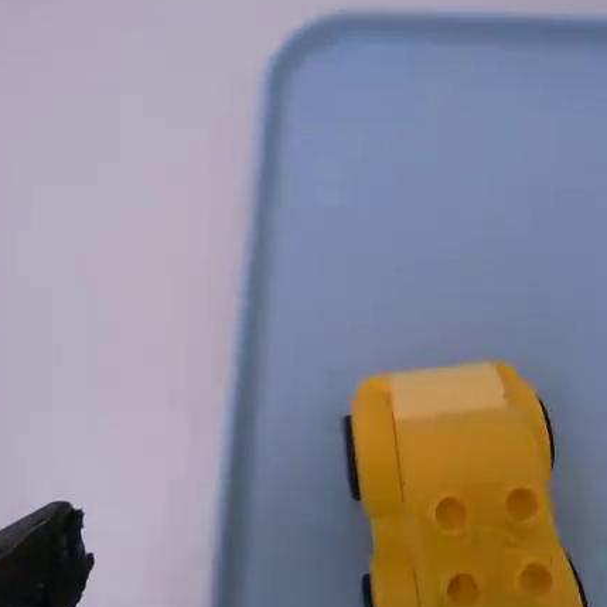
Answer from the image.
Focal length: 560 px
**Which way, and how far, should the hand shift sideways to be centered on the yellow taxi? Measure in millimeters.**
28 to the right

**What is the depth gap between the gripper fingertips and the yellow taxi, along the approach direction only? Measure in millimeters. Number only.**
30

